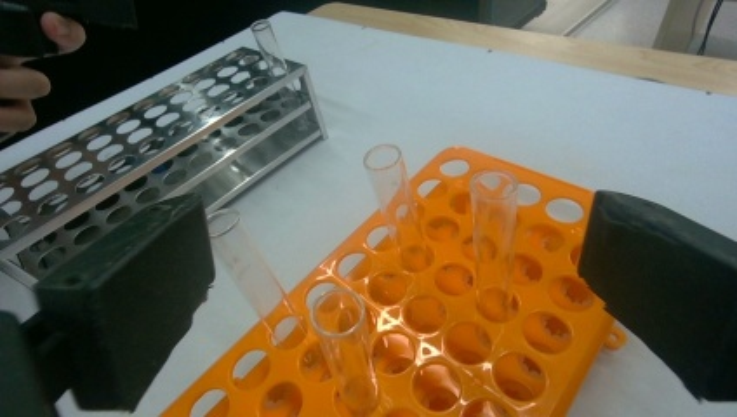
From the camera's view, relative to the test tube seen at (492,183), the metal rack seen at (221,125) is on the left.
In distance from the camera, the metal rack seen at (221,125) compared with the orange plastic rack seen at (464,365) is farther.
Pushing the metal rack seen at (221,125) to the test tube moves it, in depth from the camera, closer
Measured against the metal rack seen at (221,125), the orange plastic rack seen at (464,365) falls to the right in the image.
